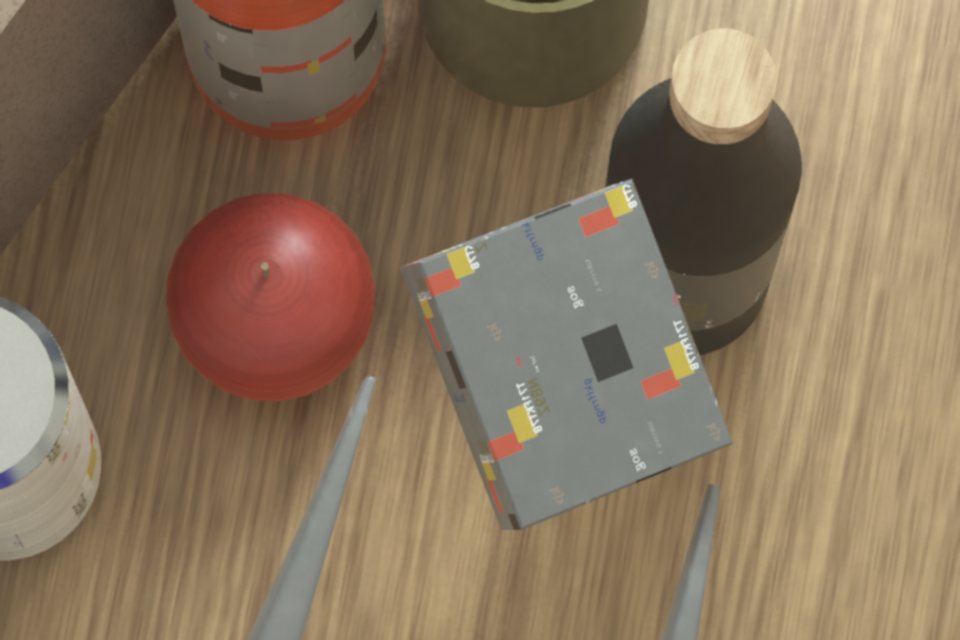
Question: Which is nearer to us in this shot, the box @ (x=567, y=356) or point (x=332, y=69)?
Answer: The box @ (x=567, y=356).

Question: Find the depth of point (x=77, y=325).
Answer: 4.5 feet.

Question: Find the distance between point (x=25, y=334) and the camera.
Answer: 4.1 feet.

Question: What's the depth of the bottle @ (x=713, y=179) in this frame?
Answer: 4.0 feet.

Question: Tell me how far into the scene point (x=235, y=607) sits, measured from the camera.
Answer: 4.5 feet.

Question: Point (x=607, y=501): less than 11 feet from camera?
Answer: Yes.

